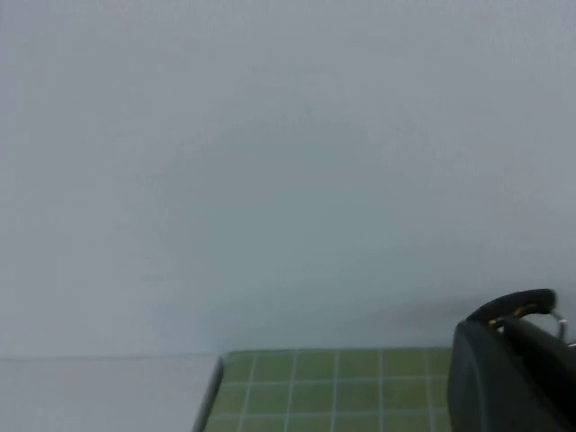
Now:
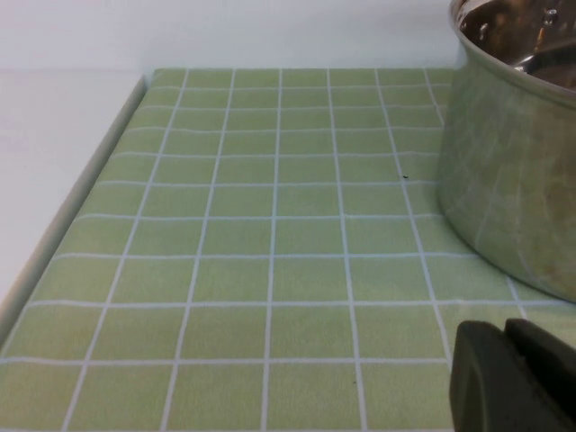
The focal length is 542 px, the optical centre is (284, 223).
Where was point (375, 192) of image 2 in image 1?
out of view
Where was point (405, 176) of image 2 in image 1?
out of view
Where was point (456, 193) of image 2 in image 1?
out of view
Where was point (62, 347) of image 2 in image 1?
out of view
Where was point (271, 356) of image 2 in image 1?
out of view
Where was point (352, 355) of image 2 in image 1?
out of view
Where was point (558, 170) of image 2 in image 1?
out of view
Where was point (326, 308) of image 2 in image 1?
out of view
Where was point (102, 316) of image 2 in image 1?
out of view
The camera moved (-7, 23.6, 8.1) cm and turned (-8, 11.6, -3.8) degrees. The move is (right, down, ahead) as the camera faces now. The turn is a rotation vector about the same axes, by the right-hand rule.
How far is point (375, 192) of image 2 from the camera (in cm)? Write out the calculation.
In image 1: out of view, so can't triangulate
Estimated depth ≈ 42.9 cm
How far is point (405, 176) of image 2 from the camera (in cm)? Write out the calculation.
In image 1: out of view, so can't triangulate
Estimated depth ≈ 44.4 cm
